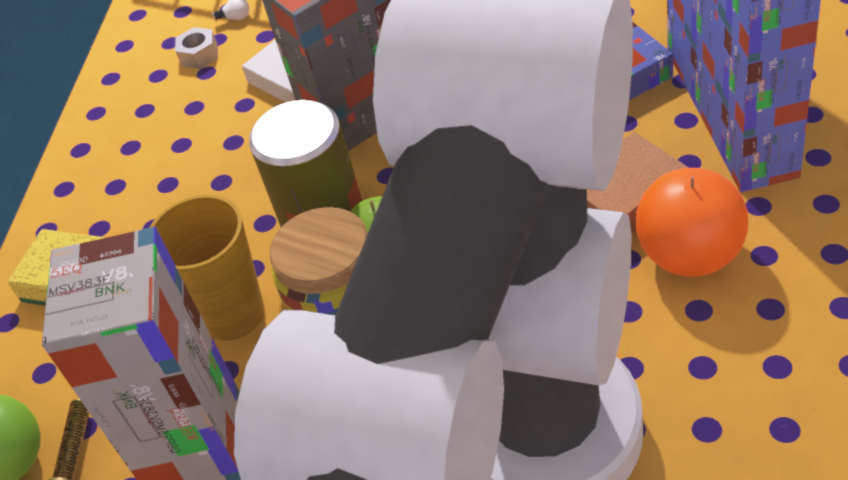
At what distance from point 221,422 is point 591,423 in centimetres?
24.9

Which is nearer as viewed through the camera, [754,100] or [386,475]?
[386,475]

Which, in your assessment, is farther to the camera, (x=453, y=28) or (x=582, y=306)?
(x=582, y=306)

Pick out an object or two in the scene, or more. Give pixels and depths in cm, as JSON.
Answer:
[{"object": "can", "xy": [303, 160], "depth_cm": 88.4}, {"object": "cup", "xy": [220, 276], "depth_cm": 84.9}]

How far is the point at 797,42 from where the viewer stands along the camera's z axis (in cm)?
82.1

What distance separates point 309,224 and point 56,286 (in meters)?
0.21

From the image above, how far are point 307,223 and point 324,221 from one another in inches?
0.51

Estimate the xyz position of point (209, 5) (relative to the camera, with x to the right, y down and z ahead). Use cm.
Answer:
(-23.2, -25.3, 122.8)

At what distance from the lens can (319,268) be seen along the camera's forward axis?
80.7 centimetres

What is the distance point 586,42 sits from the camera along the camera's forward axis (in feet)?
1.76

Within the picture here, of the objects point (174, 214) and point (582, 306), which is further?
point (174, 214)

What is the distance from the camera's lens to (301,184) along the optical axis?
90.0cm

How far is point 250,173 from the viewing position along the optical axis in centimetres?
104.2

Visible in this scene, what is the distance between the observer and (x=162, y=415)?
72.8 centimetres

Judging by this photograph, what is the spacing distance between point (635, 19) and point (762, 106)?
0.26 m

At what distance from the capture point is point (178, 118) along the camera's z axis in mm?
1111

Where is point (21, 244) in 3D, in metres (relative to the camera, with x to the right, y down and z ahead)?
(-0.365, 0.004, 1.030)

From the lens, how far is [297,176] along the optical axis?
89.3cm
